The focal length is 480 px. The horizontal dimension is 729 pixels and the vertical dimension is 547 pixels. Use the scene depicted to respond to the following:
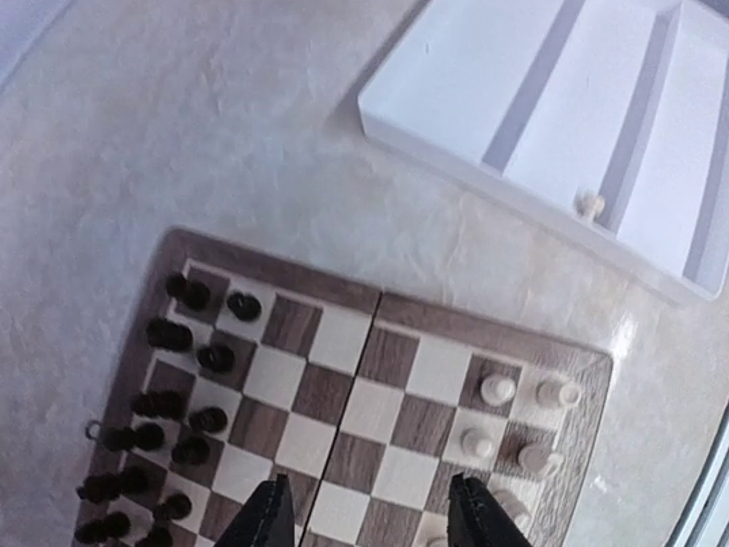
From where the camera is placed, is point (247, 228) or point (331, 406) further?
point (247, 228)

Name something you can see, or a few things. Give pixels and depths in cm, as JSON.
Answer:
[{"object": "board", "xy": [337, 386], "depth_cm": 26.0}, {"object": "tray", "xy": [539, 59], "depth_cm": 33.2}]

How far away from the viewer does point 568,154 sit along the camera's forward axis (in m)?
0.310

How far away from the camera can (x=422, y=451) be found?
248 millimetres

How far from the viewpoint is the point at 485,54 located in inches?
13.22

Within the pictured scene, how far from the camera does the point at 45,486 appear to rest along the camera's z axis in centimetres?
27.7

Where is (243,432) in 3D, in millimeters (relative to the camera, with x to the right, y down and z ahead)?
(-68, 90, 257)

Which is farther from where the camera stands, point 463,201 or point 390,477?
point 463,201

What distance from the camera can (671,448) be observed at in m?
0.257

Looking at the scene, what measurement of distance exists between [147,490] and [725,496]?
383 millimetres

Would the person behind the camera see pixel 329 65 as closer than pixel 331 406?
No

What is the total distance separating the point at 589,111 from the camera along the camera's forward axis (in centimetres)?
31.8

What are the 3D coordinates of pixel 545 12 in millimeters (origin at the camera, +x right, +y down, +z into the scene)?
(153, -219, 344)

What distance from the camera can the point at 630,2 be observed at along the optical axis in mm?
344

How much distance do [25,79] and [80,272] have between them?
246mm

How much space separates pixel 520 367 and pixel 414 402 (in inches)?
2.46

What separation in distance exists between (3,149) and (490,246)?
0.439m

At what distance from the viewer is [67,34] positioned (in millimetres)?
386
